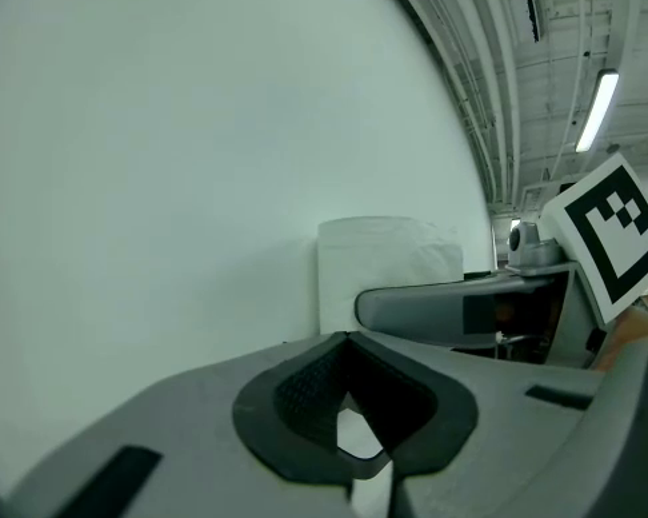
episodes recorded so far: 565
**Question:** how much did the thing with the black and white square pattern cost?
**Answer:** can't tell its price from a photo.

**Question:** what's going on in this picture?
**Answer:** a grey gripper with black-rimmed fingertips points at a white paper-like roll by a pale wall, with a black and white marker tag and a ceiling with pipes and lights off to the right.

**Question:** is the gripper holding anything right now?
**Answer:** it doesn't clearly look like it's holding anything, though a white roll-like object sits just past the fingers.

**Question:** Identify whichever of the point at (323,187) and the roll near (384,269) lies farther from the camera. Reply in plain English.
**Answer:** The point at (323,187) is further.

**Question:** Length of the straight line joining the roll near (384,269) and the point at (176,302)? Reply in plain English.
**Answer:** Approximately 13.3 centimeters.

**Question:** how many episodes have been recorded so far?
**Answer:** 565 episodes have been recorded so far.

